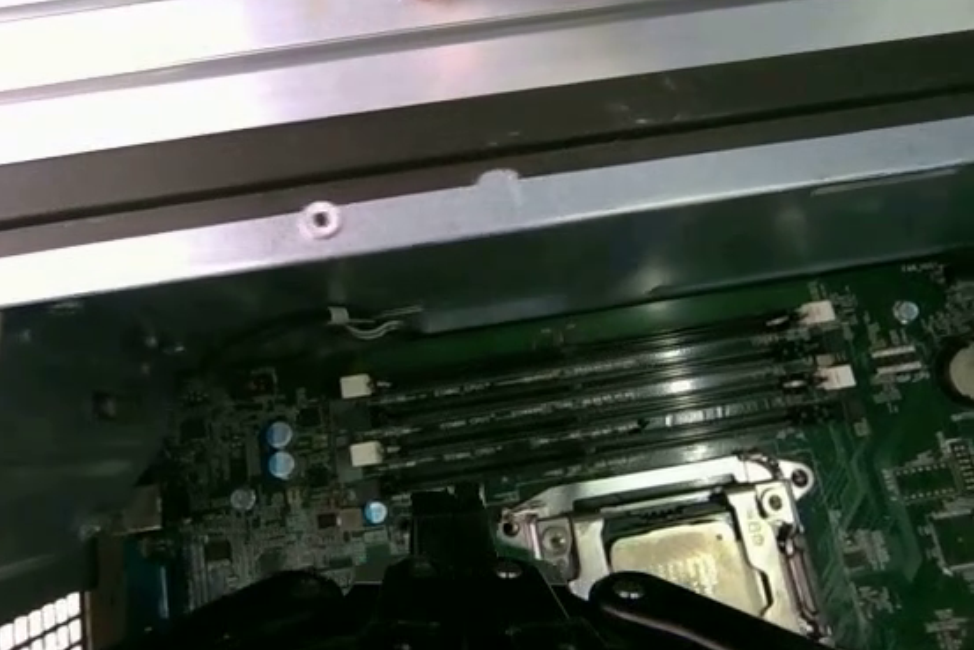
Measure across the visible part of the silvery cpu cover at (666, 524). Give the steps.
True size ≈ 8.5 cm
Opposite edges: (528, 500), (806, 550)
Size in the image = √((806 - 528)² + (550 - 500)²) = 282 px
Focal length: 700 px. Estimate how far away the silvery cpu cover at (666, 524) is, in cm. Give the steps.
Depth = focal length × true size / size in the image = 700 × 8.5 / 282 = 21.1 cm
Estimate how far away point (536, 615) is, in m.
0.099
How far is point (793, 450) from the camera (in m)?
0.224
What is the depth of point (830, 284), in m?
0.238
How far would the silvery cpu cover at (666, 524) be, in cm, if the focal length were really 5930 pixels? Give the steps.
Depth = focal length × true size / size in the image = 5930 × 8.5 / 282 = 178.7 cm
